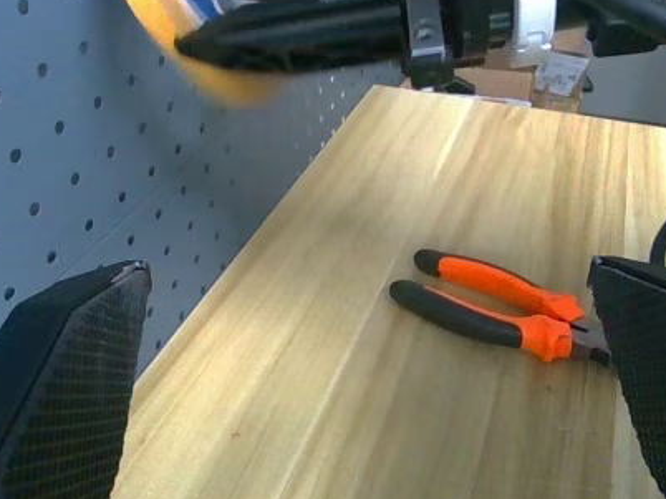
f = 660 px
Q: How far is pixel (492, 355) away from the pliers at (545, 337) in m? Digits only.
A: 0.029
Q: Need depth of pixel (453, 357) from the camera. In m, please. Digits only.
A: 0.350
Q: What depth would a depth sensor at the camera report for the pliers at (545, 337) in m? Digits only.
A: 0.341
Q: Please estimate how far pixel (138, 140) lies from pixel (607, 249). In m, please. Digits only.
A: 0.292
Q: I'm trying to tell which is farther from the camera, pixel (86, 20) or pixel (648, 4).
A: pixel (86, 20)
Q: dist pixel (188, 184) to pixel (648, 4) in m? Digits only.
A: 0.268
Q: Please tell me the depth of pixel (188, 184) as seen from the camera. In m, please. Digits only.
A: 0.349
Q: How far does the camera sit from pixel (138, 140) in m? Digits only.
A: 0.300
